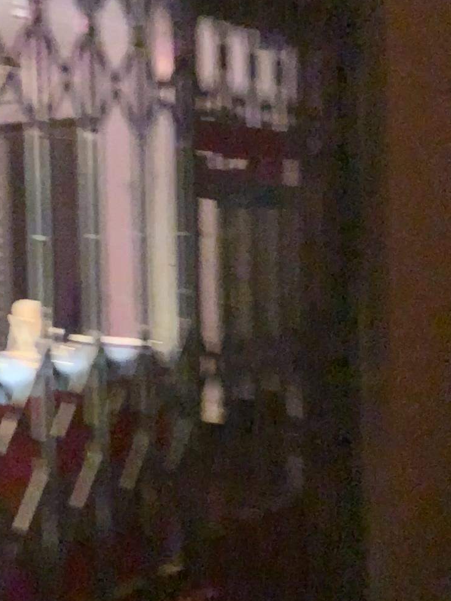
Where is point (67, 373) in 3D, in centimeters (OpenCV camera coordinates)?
(-33, 15, 206)

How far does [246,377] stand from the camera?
2.79m

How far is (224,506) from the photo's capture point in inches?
108

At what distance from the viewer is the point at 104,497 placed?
2153 millimetres

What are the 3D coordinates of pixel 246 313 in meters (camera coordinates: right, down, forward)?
(0.06, 0.04, 2.77)

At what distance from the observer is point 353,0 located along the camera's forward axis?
3.02m

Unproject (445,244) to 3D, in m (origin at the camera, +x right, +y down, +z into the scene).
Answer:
(0.84, -0.22, 3.76)

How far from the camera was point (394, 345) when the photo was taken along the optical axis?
129 inches

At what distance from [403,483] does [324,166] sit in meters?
1.18

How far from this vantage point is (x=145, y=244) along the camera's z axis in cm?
225

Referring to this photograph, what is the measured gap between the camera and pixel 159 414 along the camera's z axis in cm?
231

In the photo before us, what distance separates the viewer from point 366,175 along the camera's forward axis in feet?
10.1

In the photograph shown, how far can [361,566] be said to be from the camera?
10.4 ft
